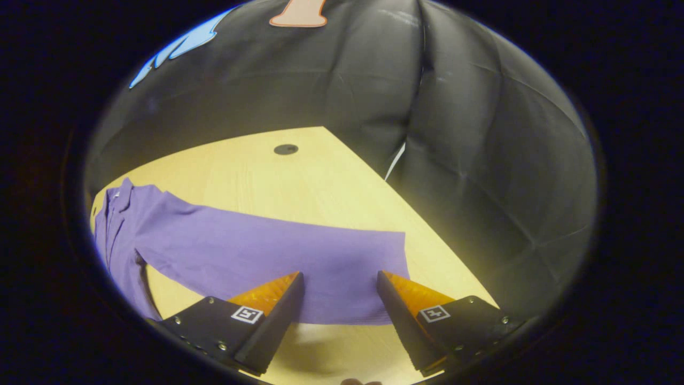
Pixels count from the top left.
Operator: Need depth of the surface at (340, 104) from the camera.
Robot: 40.9cm
Operator: Under 10cm from the camera, the surface at (200, 219)? Write 1 for yes and 0 for no.
Robot: 0
Operator: Estimate the camera's range to the table at (300, 181).
Robot: 24.4cm
Operator: The surface at (418, 189) is less than 40cm from camera, true? Write 1 for yes and 0 for no.
Robot: 0
Operator: Find the depth of the surface at (296, 247).
Robot: 16.2cm
